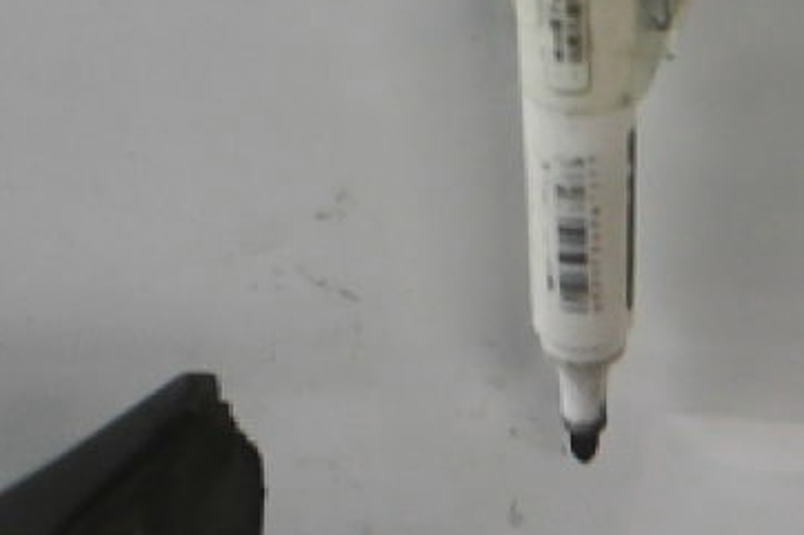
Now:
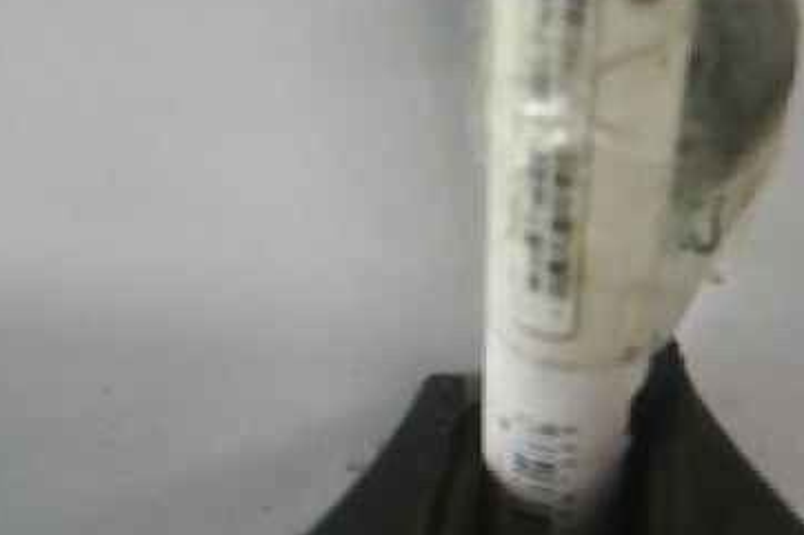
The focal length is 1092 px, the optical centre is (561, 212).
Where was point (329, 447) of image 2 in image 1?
[383, 234]
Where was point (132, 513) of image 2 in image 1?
[234, 289]
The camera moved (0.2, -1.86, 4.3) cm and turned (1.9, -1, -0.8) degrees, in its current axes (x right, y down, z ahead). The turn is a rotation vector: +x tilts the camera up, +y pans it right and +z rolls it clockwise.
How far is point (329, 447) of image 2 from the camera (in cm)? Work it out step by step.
In image 1: (383, 234)
Lens distortion: small
With the camera's turn undone = (383, 234) rotated by (-1.9, 1, 0.8) degrees = (402, 268)
Parallax in y = 268 - 447 = -179 px
Pixels from centre = 268 - 212 = 56 px
Depth = (focal length · move down - pixels from centre · move ahead) / parallax = (1092 · (-1.86) - 56 · 4.3) / (-179) = (-2031.12 - 240.8) / (-179) = -2271.92 / (-179) = 12.7 cm
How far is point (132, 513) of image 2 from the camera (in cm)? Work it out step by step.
In image 1: (234, 289)
Lens distortion: small
With the camera's turn undone = (234, 289) rotated by (-1.9, 1, 0.8) degrees = (252, 321)
Parallax in y = 321 - 513 = -192 px
Pixels from centre = 321 - 212 = 109 px
Depth = (focal length · move down - pixels from centre · move ahead) / parallax = (1092 · (-1.86) - 109 · 4.3) / (-192) = (-2031.12 - 468.7) / (-192) = -2499.82 / (-192) = 13.0 cm
